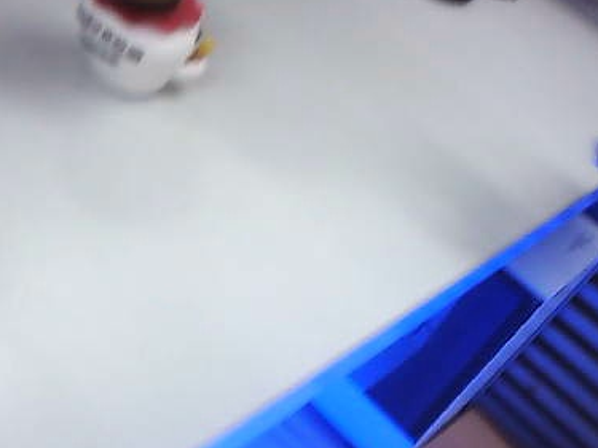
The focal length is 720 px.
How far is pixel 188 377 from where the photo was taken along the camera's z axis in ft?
0.782

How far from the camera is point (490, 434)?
1267 millimetres

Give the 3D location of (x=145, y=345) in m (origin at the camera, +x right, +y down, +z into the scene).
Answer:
(-0.052, 0.041, 0.242)

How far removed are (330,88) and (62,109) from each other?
0.155 metres

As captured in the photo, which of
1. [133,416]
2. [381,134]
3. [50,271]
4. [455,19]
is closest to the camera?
[133,416]

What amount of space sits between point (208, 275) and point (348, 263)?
0.065m

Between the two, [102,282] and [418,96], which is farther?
[418,96]

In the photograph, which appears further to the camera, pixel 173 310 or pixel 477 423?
pixel 477 423

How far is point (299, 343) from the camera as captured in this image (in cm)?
26.6

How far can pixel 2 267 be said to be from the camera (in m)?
0.245

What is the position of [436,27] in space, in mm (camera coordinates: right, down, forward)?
(95, -136, 526)

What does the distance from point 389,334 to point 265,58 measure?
19.0 cm

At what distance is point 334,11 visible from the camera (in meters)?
0.485

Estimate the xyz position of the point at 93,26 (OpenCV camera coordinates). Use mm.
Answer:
(-88, -84, 316)

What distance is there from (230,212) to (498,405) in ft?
3.390

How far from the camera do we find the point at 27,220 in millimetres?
264

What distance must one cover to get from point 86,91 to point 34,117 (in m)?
0.034

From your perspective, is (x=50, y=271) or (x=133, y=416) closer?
(x=133, y=416)

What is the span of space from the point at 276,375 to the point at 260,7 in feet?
0.902

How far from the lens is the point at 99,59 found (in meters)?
0.324

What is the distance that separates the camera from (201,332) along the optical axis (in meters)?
0.254

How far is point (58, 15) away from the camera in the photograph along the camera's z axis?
37.0 cm

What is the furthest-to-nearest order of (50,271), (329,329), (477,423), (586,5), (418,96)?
(477,423) > (586,5) > (418,96) > (329,329) > (50,271)
